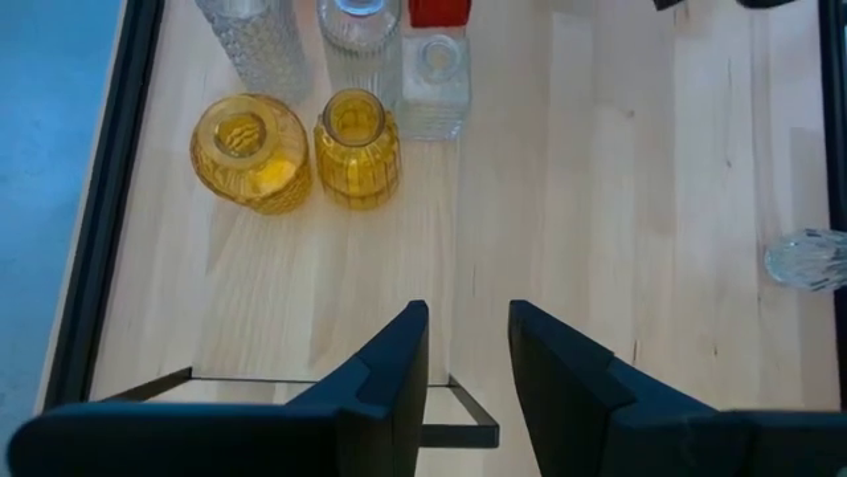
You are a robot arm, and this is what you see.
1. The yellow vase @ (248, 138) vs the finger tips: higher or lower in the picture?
higher
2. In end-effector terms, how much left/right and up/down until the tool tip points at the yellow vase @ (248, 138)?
5 in left, 1 in up
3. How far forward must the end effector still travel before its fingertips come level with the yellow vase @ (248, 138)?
6 in
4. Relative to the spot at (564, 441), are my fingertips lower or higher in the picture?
higher
